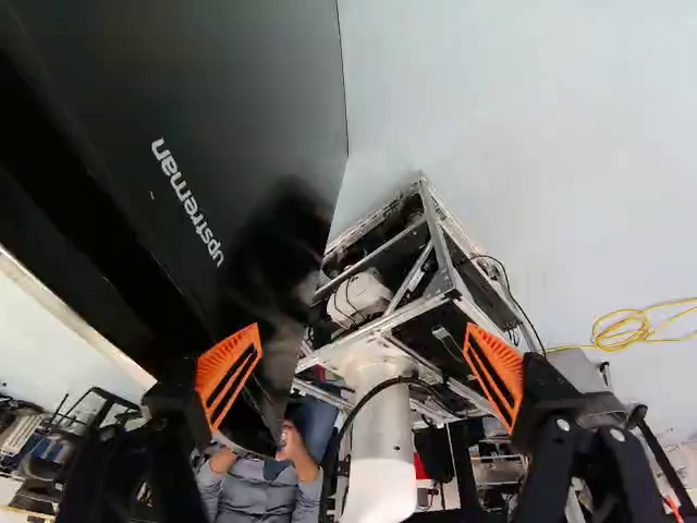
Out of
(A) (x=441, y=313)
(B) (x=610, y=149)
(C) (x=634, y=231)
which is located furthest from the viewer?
(C) (x=634, y=231)

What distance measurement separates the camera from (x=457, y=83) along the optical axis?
0.677 meters

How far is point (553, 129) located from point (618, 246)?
1.967 ft

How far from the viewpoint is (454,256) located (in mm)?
671

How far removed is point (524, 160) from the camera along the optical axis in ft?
2.615

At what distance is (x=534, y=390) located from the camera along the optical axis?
11.4 cm

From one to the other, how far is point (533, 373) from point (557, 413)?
0.060ft

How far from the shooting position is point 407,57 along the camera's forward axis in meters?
0.647

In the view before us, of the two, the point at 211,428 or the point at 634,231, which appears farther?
the point at 634,231

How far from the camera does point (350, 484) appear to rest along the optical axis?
1.462ft

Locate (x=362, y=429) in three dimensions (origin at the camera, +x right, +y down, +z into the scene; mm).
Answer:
(7, 298, 494)

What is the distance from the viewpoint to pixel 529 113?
713mm

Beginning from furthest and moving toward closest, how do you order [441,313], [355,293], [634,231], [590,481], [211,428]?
[634,231] > [355,293] > [441,313] > [211,428] > [590,481]

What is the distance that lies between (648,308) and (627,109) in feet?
3.457

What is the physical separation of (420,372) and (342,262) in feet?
1.677

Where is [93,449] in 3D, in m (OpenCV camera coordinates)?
(-0.099, 0.066, 0.093)

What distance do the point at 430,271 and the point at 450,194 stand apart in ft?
1.523

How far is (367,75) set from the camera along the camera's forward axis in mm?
678

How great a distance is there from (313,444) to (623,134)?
1.453 m

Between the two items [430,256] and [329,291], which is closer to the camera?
[430,256]

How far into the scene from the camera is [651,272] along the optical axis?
3.478 ft

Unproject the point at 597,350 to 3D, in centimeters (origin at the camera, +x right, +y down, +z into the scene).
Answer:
(137.5, 44.5, 147.3)

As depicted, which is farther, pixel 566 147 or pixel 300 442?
pixel 300 442
